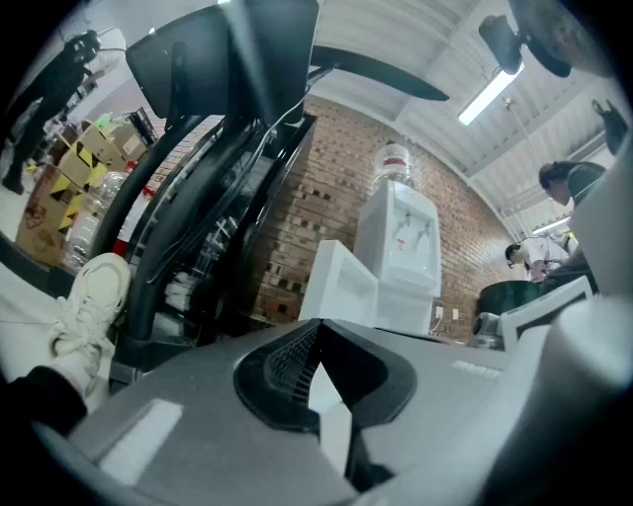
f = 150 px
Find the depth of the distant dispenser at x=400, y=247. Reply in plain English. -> 50.4 cm, roughly.
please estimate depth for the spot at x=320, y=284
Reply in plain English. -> 21.3 cm, roughly.
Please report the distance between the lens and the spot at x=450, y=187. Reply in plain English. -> Approximately 139.2 cm.
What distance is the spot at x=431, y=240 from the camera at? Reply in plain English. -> The camera is 53.6 cm from the spot at x=431, y=240.
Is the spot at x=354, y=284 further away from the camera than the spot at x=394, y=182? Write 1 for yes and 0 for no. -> 0
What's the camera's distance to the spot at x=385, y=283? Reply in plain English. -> I'd estimate 42.2 cm.
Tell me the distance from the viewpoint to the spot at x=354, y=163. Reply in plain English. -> Roughly 105.8 cm.
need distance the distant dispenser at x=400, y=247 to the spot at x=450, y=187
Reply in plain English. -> Looks like 177.1 cm.
